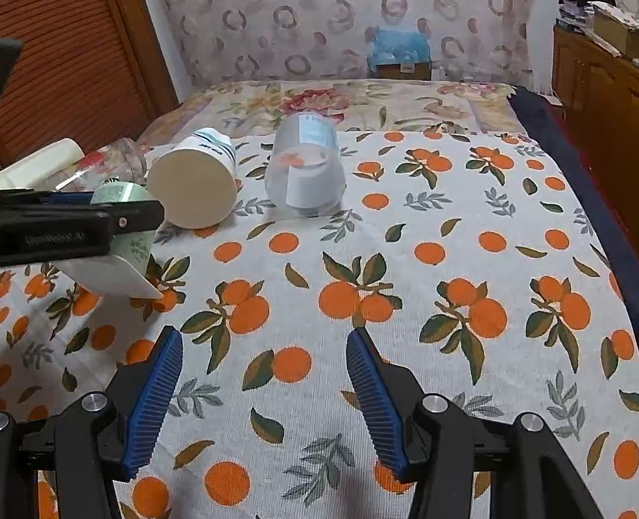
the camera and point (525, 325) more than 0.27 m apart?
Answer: no
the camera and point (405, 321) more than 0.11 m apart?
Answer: yes
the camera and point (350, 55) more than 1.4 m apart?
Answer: yes
